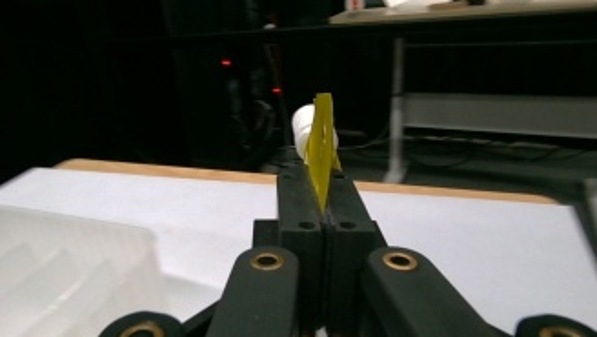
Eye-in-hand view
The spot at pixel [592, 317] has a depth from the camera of 1.0ft.
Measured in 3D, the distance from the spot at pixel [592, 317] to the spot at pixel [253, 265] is 1.1ft.
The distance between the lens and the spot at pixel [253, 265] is 0.2ft.
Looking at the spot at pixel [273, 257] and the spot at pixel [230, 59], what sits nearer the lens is the spot at pixel [273, 257].
